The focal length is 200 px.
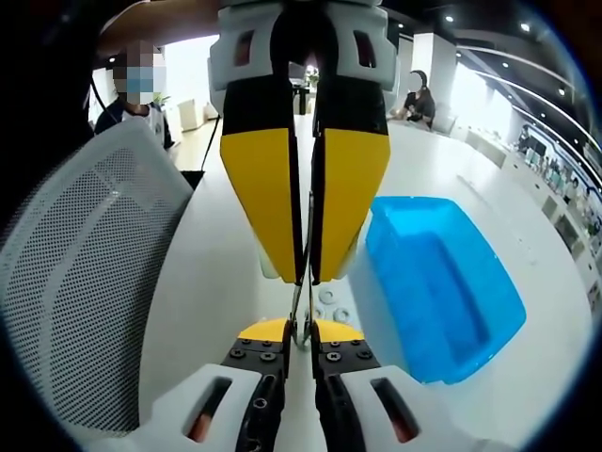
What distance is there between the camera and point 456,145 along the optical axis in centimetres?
64.6

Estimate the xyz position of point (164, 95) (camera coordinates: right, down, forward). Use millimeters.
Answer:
(-2856, -2766, 2620)

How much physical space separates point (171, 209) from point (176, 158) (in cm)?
262.2

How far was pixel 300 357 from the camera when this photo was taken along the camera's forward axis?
0.403 ft

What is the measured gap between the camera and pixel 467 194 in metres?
0.311

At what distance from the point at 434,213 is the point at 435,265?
58mm

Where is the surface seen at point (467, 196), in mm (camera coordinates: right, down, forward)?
(339, -70, 305)

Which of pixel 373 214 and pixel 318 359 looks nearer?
pixel 318 359

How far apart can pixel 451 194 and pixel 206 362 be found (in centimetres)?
43.8

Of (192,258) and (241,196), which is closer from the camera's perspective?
(241,196)

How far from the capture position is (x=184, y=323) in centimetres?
13.2

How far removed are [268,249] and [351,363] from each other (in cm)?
5.5

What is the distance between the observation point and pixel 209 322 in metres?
0.137

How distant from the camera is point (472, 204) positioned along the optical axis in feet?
0.930

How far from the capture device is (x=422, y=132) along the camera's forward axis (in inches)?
26.84

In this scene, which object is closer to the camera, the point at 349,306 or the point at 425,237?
the point at 349,306

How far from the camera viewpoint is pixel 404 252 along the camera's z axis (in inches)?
5.04
